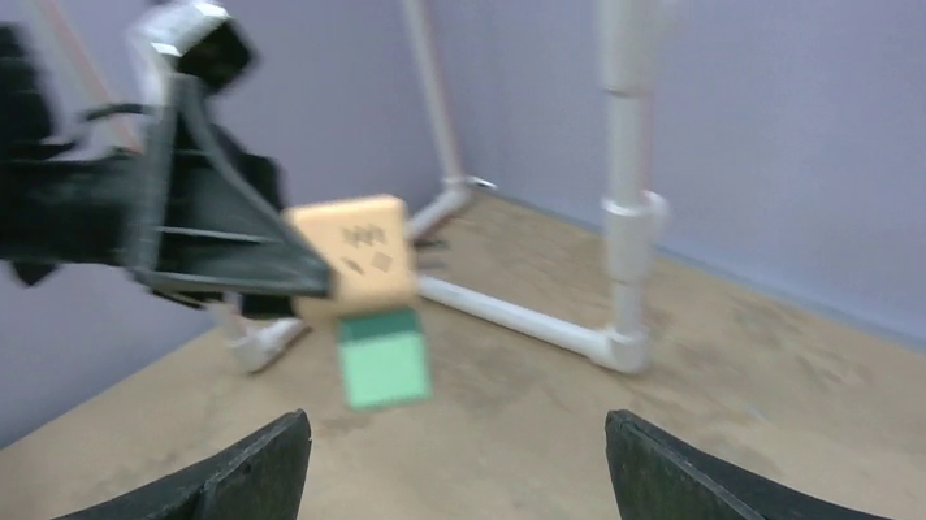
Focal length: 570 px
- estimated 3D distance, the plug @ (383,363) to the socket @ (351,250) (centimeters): 5.6
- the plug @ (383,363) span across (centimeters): 4.1
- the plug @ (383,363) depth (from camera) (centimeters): 26.5
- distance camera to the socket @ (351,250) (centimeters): 26.9
